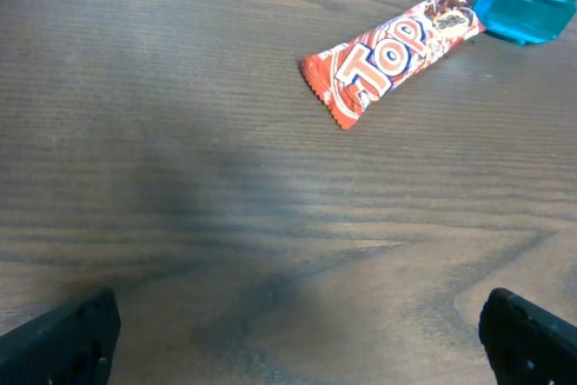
Q: In which direction and by how much should the end effector translate sideways to align with the translucent blue plastic bottle (metres)?
A: 0.181 m right.
Q: How far is the translucent blue plastic bottle beyond where the jaws currently end, along the gripper axis (metres)?
A: 0.257 m.
Q: To center the gripper's aim on the translucent blue plastic bottle, which vertical direction in the camera picture?
A: Up.
